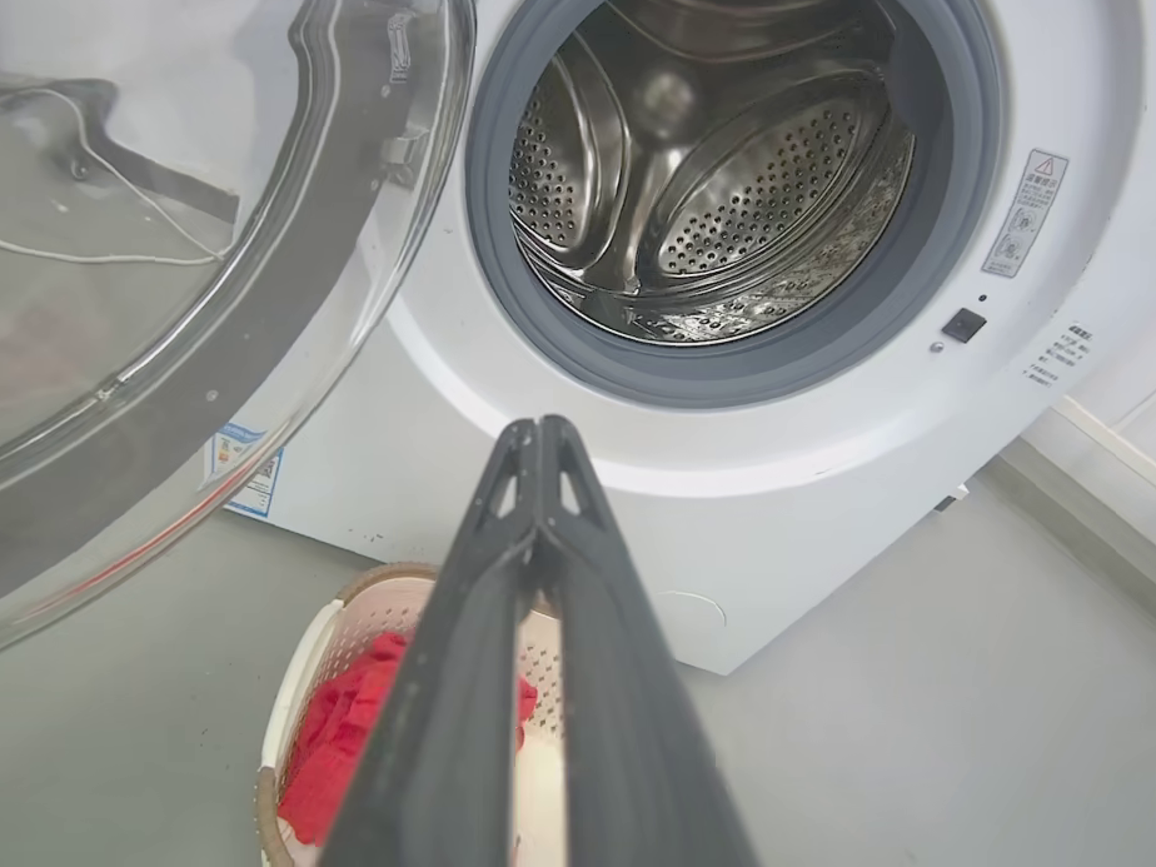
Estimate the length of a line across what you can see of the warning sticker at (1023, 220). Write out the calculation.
True span: about 8.0 cm
Endpoints: (1001, 274), (1051, 154)
Apparent span = sqrt((1051 - 1001)^2 + (274 - 154)^2) = 130 px
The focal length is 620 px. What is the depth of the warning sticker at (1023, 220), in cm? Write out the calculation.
Depth = focal length * true span / apparent span = 620 * 8.0 / 130 = 38.2 cm
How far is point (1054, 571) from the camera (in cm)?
130.9
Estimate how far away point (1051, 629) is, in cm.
112.5
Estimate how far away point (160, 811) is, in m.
0.441
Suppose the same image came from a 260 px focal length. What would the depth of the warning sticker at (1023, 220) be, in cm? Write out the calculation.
Depth = focal length * true span / apparent span = 260 * 8.0 / 130 = 16.0 cm
